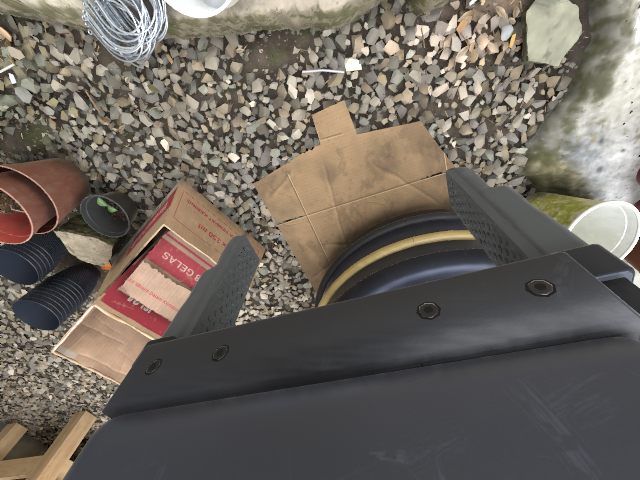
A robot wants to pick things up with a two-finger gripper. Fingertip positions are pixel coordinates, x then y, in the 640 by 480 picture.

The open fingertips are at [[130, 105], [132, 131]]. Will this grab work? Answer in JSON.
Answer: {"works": true}

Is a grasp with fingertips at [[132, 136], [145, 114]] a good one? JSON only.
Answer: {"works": false, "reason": "slips"}

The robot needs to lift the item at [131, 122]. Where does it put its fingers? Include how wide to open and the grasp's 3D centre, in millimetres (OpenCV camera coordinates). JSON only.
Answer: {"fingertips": [[123, 129], [136, 106]], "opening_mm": 64, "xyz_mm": [-407, -260, 605]}

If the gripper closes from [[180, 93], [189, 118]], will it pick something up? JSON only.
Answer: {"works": true}

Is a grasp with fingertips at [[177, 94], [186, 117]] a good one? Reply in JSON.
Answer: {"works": true}

